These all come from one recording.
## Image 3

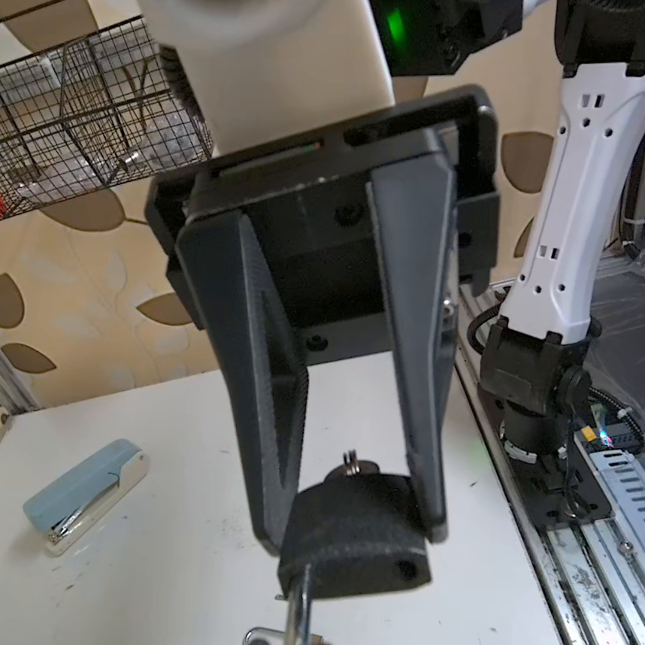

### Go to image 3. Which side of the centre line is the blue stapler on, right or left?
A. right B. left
B

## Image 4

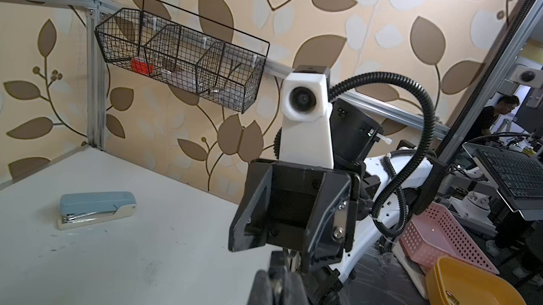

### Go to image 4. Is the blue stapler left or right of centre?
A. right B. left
B

